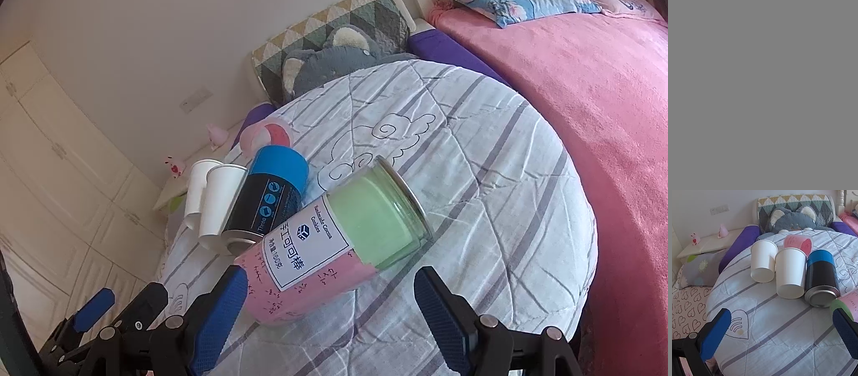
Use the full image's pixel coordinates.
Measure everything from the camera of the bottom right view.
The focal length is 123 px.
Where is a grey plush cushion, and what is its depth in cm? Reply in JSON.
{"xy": [794, 222], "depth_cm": 87.1}
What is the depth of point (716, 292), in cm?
27.7
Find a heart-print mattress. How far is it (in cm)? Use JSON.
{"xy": [680, 305], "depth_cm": 77.6}
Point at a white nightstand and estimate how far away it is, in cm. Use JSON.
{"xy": [708, 244], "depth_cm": 114.6}
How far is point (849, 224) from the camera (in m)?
0.880
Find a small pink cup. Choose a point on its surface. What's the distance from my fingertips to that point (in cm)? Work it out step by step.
Where the fingertips would meet: pixel (780, 305), depth ≈ 13.1 cm
Small pink cup: pixel (800, 242), depth ≈ 30.9 cm
Forward = object depth − fingertip depth = 30.9 − 13.1 = 17.8 cm
Right of the fingertips ≈ 4.9 cm
Down from the fingertips ≈ -11.7 cm
Straight-line distance = √(forward² + right² + down²) = √(17.8² + 4.9² + (-11.7)²) = 21.9 cm
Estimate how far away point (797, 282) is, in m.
0.210
